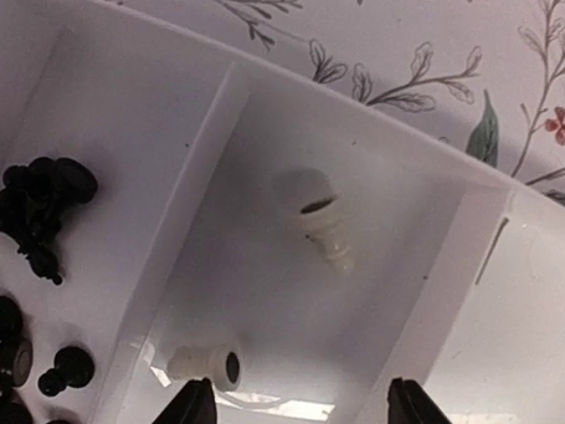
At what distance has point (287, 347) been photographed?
0.445 ft

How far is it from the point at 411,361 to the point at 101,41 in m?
0.16

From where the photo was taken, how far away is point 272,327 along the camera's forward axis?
136 millimetres

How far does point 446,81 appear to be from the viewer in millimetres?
132

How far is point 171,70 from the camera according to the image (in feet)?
0.44

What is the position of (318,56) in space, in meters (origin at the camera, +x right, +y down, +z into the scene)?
(0.012, -0.051, 0.134)

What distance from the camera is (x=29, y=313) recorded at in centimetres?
13.8

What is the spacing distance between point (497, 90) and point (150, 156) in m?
0.12

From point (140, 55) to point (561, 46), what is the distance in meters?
0.16

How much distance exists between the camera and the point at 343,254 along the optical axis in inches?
5.19

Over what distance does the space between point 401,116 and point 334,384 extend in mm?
93

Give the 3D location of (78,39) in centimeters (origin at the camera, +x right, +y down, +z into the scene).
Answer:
(-7.5, -6.2, 13.4)

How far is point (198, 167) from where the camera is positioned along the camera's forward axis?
134 mm

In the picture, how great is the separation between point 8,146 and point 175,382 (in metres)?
0.10

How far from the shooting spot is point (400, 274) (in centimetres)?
13.4

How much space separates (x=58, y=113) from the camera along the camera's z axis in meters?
0.14

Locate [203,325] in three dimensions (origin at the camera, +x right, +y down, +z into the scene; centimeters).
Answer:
(-2.6, 3.8, 13.6)

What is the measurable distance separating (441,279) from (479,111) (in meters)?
0.06
